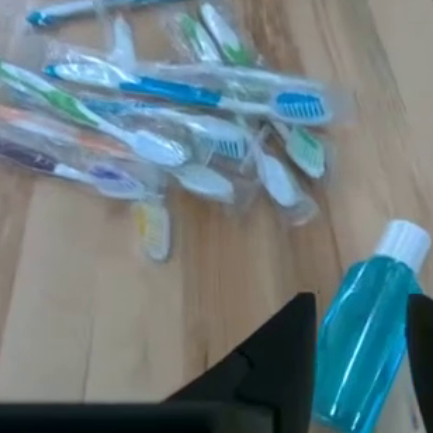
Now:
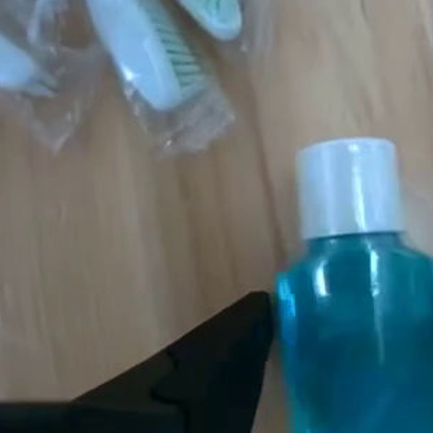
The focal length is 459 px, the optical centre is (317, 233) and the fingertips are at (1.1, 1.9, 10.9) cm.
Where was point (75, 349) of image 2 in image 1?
[233, 322]
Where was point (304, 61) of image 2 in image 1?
[353, 188]
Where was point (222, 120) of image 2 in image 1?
[312, 212]
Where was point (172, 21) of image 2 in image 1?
[292, 171]
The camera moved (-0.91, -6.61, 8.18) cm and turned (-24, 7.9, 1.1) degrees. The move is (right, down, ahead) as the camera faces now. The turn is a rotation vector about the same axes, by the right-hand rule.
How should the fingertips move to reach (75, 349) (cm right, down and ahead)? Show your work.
Match in image 1: (233, 322)
Lens distortion: small
With the camera's turn undone = (233, 322) rotated by (24, -7.9, -1.1) degrees = (164, 129)
Shift in y = 129 - 349 = -220 px
Pixels from centre = 129 - 233 = -104 px
Depth = (focal length × move down - pixels from centre × move ahead) / shift = (459 × (-6.61) - (-104) × 8.18) / (-220) = (-3033.99 - (-850.72)) / (-220) = -2183.27 / (-220) = 9.9 cm
Right of the camera = (x - centre x) × depth / focal length = (75 - 317) × 9.9 / 459 = -5.2 cm
Down from the camera = (y - centre y) × depth / focal length = (349 - 233) × 9.9 / 459 = 2.5 cm
Offset = (right, down, depth) - fingertips = (-5.2, 2.5, 9.9) - (1.1, 1.9, 10.9) = (-6.3, 0.6, -1.0) cm
Would closing now pinch that exact spot? no
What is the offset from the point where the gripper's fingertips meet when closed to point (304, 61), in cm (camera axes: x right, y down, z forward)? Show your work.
Match in image 1: (353, 188)
Lens distortion: small
With the camera's turn undone = (353, 188) rotated by (24, -7.9, -1.1) degrees = (286, -28)
Shift in y = -28 - 61 = -89 px
Pixels from centre = -28 - 233 = -261 px
Depth = (focal length × move down - pixels from centre × move ahead) / shift = (459 × (-6.61) - (-261) × 8.18) / (-89) = (-3033.99 - (-2134.98)) / (-89) = -899.01 / (-89) = 10.1 cm
Right of the camera = (x - centre x) × depth / focal length = (304 - 317) × 10.1 / 459 = -0.3 cm
Down from the camera = (y - centre y) × depth / focal length = (61 - 233) × 10.1 / 459 = -3.8 cm
Offset = (right, down, depth) - fingertips = (-0.3, -3.8, 10.1) - (1.1, 1.9, 10.9) = (-1.4, -5.7, -0.8) cm
Would closing now pinch that exact spot? no
